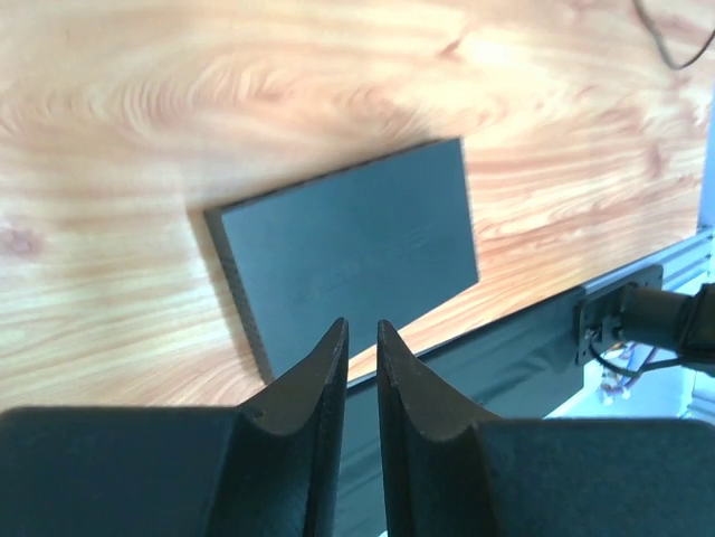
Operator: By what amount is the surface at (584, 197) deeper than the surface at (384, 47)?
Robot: 16.2 cm
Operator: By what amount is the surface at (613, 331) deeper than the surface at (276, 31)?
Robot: 25.3 cm
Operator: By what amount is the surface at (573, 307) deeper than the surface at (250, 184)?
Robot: 21.3 cm
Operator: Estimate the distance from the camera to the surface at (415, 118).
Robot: 27.5 cm
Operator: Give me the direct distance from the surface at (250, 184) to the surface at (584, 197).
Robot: 33.3 cm
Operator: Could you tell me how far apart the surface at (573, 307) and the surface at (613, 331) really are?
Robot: 7.7 cm
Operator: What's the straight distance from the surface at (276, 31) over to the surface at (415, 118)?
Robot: 9.9 cm
